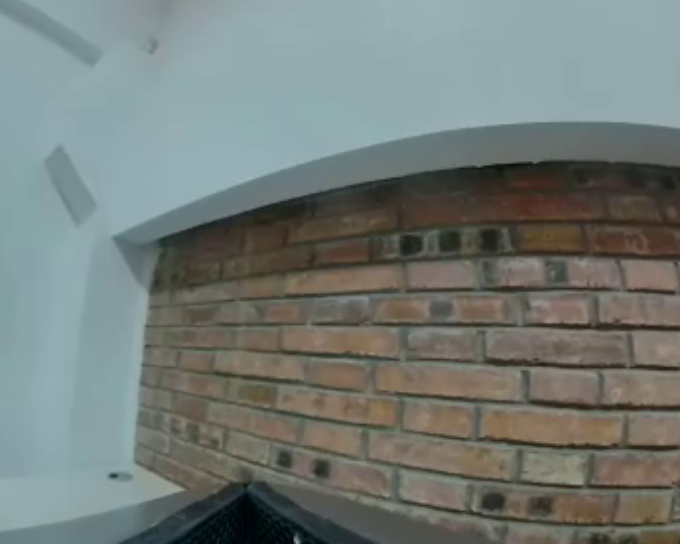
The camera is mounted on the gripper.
(1) distance camera the spot at pixel (487,202)
[mm] Tell me briefly.
Solution: Maybe 549 mm.
(2) The spot at pixel (255,85) is less than 300 mm from camera, true? Return a boolean.
Solution: false
(3) From where this photo was taken, how far away is the spot at pixel (280,148), in mm? Answer in a sentence.
Solution: The depth is 547 mm.
(4) What's the depth of the spot at pixel (257,375) in this frame, in mm? Answer in a sentence.
Solution: The camera is 579 mm from the spot at pixel (257,375).
(5) What distance is the spot at pixel (170,68) from the camera at, in mm? Answer in a sentence.
Solution: I'd estimate 893 mm.
(6) So how far away from us is the spot at pixel (462,136) in this picture, in mm? Tell me briefly.
Solution: Maybe 459 mm.
